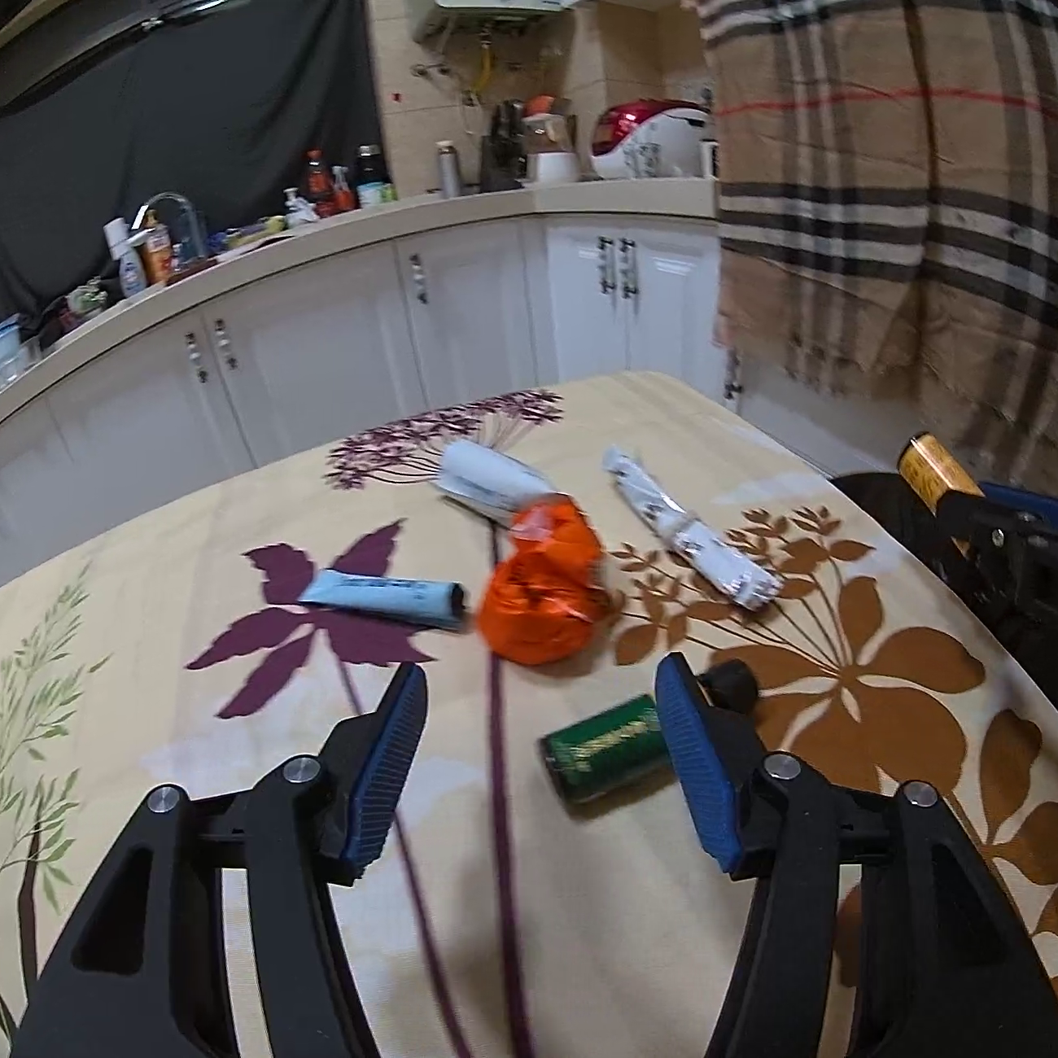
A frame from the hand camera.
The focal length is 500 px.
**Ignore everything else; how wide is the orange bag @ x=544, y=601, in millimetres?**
about 41 mm

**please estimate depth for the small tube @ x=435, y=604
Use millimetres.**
about 189 mm

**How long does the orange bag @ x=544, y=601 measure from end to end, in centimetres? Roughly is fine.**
about 6 cm

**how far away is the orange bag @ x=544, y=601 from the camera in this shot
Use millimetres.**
about 169 mm

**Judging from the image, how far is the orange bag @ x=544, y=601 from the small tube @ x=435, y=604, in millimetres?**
about 46 mm

